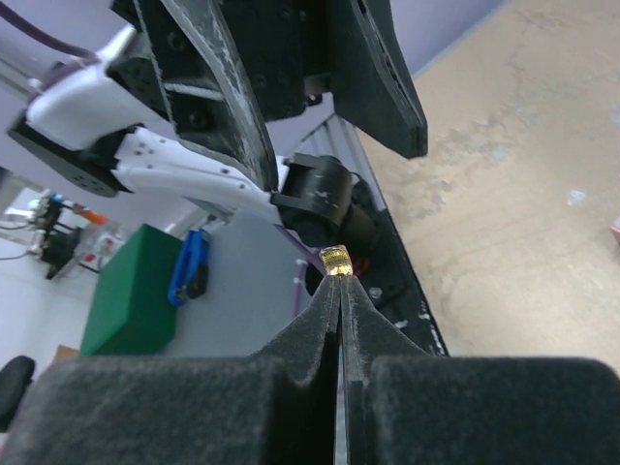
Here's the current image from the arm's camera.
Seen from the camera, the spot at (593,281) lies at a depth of 34cm.
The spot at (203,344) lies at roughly 68cm from the camera.
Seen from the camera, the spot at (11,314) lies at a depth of 242cm.
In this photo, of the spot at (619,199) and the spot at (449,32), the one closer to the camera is the spot at (619,199).
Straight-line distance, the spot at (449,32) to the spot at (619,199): 42cm.
